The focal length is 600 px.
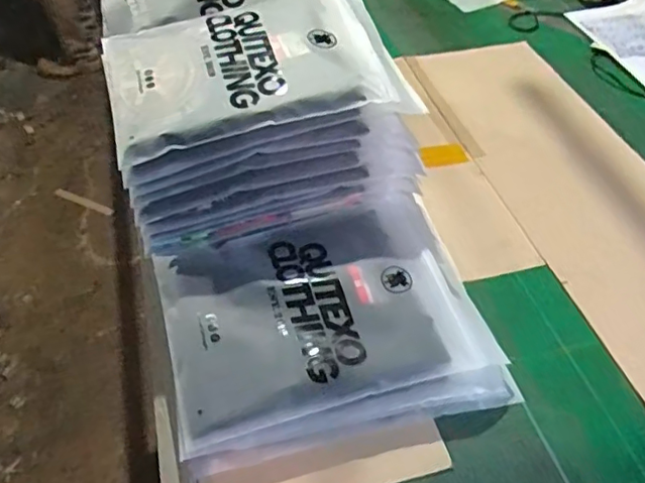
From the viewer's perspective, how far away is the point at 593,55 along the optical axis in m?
1.21

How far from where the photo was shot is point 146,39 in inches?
30.91

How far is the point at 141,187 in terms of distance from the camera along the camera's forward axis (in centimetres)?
67.4

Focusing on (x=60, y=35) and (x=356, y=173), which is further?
(x=60, y=35)

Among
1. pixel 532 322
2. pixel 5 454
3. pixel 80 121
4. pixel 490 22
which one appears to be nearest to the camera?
pixel 532 322

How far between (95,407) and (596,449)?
1.34 meters

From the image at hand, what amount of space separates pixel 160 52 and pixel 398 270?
0.40m

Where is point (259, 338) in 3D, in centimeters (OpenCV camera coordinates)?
(-6.7, 10.4, 64.3)

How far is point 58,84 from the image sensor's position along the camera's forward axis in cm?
258.9

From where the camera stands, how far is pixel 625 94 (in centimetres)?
109.9

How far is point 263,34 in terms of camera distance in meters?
0.74

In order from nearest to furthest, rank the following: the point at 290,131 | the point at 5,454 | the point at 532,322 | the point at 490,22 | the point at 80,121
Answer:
the point at 290,131 → the point at 532,322 → the point at 490,22 → the point at 5,454 → the point at 80,121

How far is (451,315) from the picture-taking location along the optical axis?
2.248ft

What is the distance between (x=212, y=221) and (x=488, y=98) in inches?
24.27

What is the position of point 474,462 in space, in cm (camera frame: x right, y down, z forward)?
(15.5, 22.5, 61.1)

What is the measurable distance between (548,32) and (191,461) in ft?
3.78

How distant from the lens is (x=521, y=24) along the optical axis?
4.303ft

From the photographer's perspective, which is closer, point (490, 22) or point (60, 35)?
point (490, 22)

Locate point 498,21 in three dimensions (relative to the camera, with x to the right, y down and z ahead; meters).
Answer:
(0.389, -0.487, 1.334)

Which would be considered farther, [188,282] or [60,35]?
[60,35]

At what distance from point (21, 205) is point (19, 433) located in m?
0.88

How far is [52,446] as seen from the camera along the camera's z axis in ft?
4.97

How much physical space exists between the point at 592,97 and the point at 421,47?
368 millimetres
